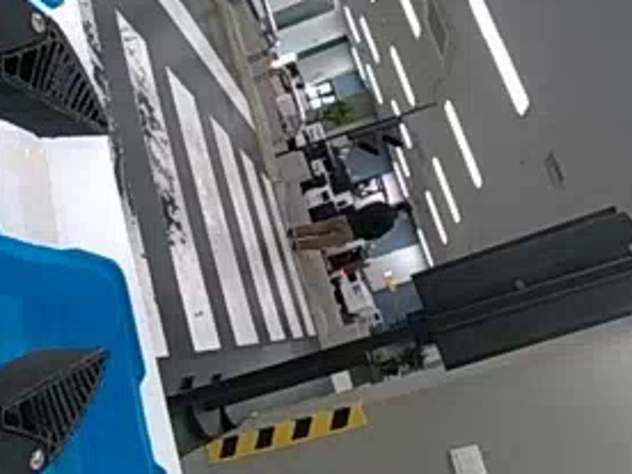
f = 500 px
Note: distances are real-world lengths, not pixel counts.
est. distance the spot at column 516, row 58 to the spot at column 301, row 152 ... 3.66 m.
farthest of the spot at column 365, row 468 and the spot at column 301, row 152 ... The spot at column 301, row 152.
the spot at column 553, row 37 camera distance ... 3.66 m.
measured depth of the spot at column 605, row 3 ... 2.97 m.
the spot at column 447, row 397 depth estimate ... 2.27 m.
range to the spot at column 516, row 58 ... 4.32 m.
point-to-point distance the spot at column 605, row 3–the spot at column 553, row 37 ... 0.70 m.
